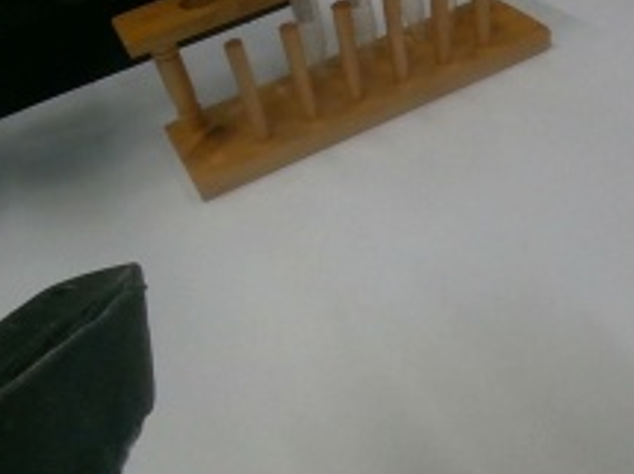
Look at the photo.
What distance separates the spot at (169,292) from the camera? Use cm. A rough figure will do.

32 cm.

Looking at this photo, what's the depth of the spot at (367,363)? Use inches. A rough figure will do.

10 in.

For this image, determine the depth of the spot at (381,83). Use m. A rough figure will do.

0.39 m.

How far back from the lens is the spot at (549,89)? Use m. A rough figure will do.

0.37 m.

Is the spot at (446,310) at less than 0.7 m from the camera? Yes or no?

Yes.

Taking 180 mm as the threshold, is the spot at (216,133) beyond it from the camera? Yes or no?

Yes.

